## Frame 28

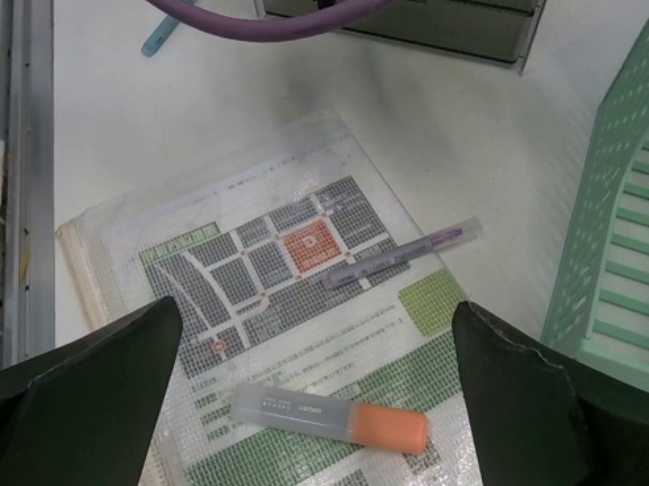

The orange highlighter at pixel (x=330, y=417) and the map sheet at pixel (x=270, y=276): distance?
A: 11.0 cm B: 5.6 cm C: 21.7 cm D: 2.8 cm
A
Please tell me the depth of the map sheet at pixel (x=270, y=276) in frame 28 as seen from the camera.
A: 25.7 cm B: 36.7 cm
B
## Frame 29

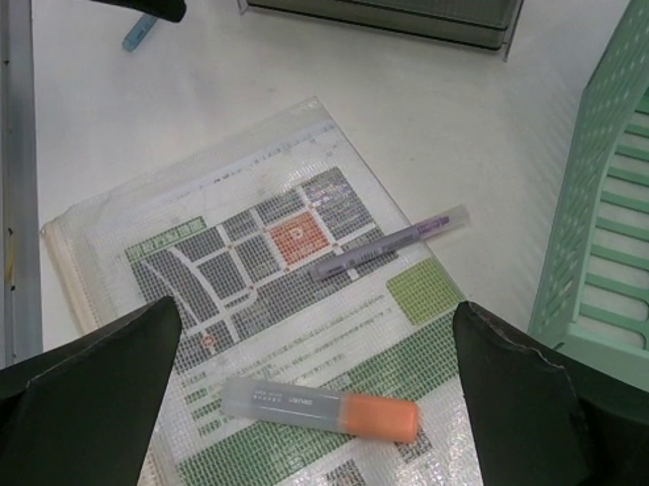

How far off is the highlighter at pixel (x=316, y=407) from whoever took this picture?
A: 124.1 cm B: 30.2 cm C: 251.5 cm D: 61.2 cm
B
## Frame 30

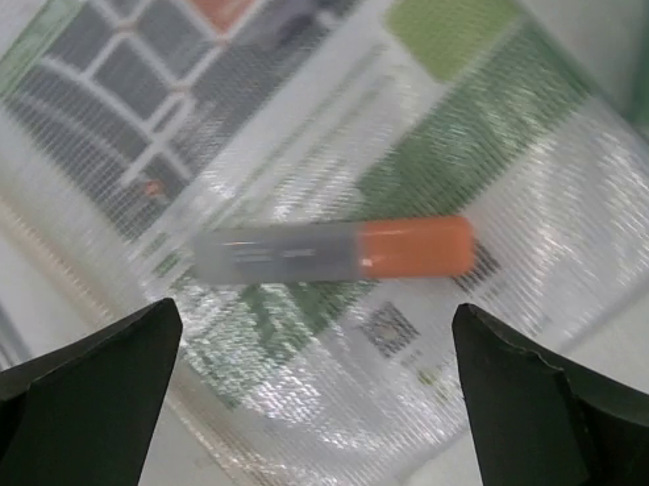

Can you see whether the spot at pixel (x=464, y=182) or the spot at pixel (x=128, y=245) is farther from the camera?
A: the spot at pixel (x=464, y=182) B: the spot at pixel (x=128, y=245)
B
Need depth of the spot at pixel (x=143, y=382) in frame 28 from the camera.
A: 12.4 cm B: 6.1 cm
A
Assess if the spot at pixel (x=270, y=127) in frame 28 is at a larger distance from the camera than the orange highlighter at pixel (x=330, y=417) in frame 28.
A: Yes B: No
A
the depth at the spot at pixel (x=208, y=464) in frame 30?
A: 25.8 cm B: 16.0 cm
A
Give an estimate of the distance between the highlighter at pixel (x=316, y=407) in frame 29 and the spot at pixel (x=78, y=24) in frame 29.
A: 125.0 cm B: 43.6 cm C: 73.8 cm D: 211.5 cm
B
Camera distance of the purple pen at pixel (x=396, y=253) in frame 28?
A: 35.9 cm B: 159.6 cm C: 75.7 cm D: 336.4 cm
A
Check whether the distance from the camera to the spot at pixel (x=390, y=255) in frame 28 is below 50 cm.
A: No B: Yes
B
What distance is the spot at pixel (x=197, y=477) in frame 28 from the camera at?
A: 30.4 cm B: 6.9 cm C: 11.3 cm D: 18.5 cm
A
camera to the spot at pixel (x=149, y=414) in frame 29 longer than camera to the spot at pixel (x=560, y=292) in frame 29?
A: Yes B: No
B
